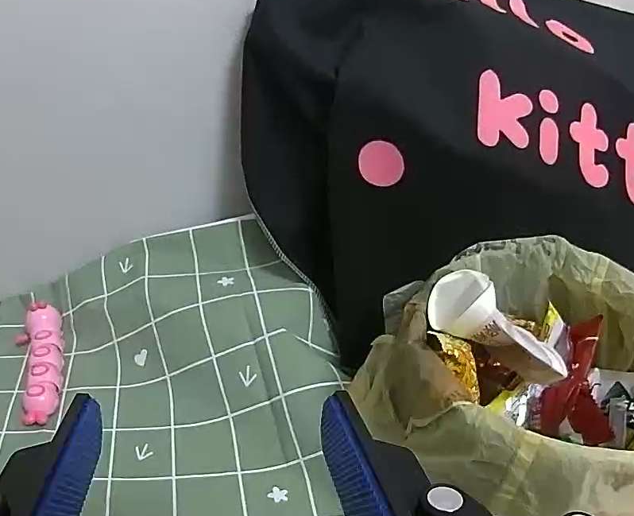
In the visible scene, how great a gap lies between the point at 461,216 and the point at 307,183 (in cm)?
12.9

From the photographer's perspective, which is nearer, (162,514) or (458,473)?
(458,473)

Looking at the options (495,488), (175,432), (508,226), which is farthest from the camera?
(508,226)

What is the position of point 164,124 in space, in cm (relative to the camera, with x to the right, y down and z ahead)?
(-13.5, -12.3, 41.8)

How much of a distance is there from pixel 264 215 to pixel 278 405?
163 millimetres

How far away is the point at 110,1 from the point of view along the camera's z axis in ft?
1.153

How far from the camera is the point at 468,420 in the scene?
0.744 ft

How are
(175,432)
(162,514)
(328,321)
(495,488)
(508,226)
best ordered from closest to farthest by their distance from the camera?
(495,488) < (162,514) < (175,432) < (508,226) < (328,321)

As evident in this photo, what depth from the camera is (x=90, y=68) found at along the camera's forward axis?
0.374m

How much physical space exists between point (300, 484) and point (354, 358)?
120 mm

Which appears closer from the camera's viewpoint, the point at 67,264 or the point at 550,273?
the point at 550,273

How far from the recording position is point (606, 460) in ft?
0.630

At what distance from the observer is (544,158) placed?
37.4 cm

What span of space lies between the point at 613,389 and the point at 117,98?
0.474 metres

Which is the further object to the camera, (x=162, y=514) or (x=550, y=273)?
(x=550, y=273)

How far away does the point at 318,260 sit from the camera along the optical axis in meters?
0.415

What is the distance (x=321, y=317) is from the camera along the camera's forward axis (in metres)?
0.410

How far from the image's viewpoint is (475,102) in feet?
1.201

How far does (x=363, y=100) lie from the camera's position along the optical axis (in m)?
0.358

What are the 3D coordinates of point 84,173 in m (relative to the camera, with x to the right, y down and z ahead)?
(-0.214, -0.082, 0.417)

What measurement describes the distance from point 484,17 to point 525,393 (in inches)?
11.82

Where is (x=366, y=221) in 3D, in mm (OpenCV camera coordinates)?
(39, -28, 383)

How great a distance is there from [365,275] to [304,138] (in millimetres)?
120
